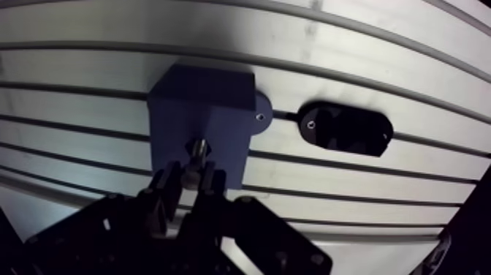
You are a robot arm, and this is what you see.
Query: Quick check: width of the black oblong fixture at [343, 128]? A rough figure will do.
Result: 4 cm
